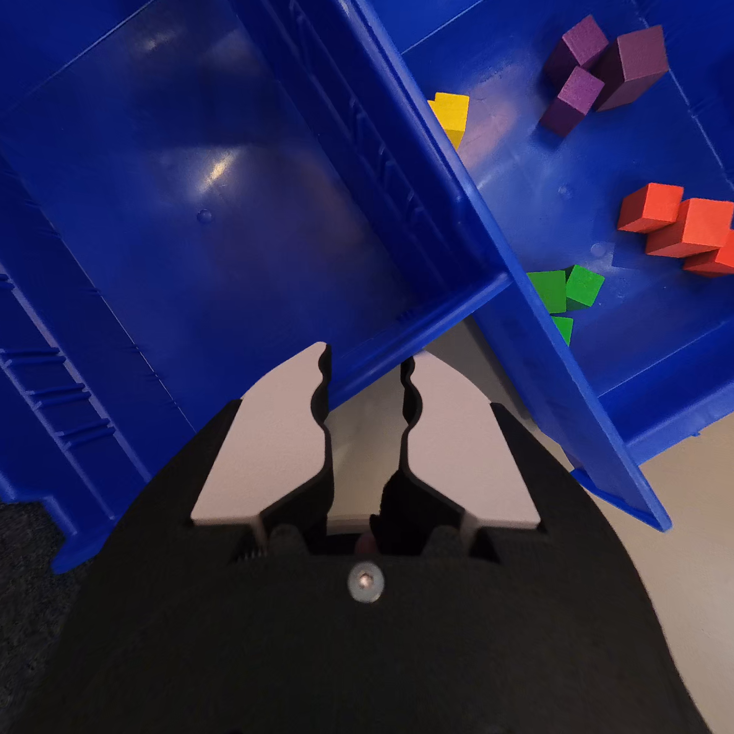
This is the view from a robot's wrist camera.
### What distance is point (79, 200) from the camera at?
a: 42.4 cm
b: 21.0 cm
b

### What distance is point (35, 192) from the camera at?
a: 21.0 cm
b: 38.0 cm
a

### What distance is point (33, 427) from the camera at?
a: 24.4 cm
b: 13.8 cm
b

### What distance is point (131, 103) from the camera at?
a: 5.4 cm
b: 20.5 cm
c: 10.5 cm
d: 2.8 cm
b

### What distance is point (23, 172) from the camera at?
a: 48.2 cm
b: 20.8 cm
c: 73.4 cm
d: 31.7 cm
b

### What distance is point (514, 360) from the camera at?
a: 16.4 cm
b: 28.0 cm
a

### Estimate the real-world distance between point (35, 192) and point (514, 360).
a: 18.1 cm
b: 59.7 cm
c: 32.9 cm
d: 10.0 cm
c

